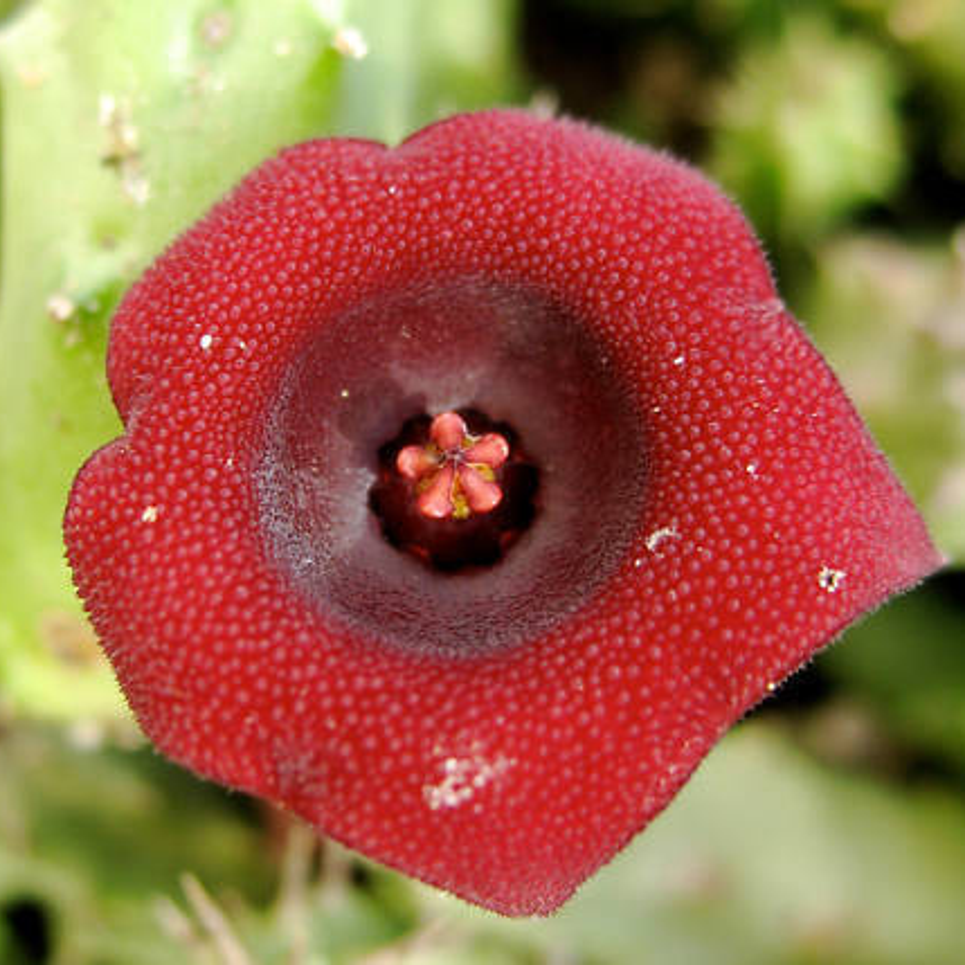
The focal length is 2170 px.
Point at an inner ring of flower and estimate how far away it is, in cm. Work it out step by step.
Pixel: (392, 410)
Edge pixels: (266, 549), (626, 383)
Span in the image = sqrt((626 - 266)^2 + (549 - 383)^2) = 396 px
Physical span ≈ 1.5 cm
Distance = focal length * physical span / span in the image = 2170 * 1.5 / 396 = 8.2 cm
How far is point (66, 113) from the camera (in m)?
0.086
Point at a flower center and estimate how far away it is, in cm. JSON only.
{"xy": [453, 491], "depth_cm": 7.9}
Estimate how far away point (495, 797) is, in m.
0.069
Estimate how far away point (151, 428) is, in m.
0.072
